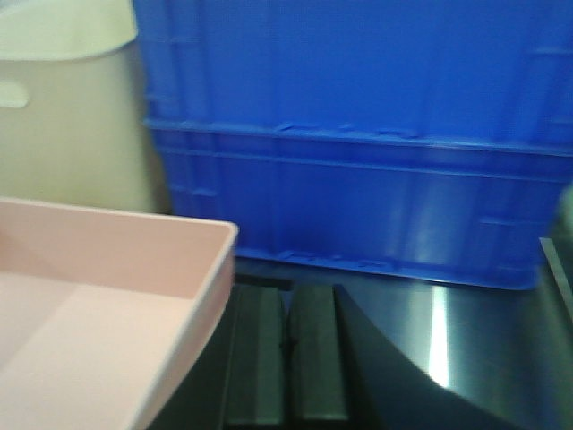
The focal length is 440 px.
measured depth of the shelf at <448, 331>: 428 millimetres.
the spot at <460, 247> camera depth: 457 millimetres.
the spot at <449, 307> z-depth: 454 millimetres.
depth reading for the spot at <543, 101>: 357 millimetres.
